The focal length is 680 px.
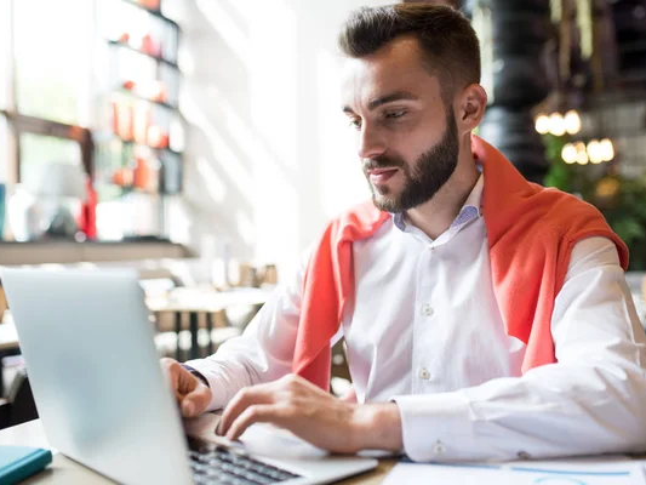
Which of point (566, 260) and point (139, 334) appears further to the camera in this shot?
point (566, 260)

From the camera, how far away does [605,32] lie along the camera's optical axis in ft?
37.5

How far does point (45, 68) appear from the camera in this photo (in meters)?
5.66

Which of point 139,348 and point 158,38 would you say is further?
point 158,38

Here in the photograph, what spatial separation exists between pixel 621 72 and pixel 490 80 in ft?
40.0

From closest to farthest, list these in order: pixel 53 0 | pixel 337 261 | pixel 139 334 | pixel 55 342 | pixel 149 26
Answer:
pixel 139 334, pixel 55 342, pixel 337 261, pixel 53 0, pixel 149 26

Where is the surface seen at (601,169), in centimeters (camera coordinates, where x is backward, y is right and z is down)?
(-1428, 581, -153)

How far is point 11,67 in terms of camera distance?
17.2 ft

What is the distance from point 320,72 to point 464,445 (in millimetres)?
6407

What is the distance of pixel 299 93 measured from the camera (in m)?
6.99

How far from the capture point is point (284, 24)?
23.2ft

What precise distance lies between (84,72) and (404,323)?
5.58 m

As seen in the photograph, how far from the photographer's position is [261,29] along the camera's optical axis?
7.18 meters

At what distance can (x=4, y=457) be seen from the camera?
0.77m

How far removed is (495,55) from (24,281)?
2.53 metres

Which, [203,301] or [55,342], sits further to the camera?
[203,301]

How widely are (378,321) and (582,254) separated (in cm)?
38

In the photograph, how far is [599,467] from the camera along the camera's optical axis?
2.41 feet

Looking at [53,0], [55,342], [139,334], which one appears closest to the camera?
[139,334]

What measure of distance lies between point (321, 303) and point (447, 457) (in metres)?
0.51

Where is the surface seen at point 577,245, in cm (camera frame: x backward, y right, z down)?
(-106, 39, 0)

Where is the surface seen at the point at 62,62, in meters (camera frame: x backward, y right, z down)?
(-5.83, -2.25, -1.55)

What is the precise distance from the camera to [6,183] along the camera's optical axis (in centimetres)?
526
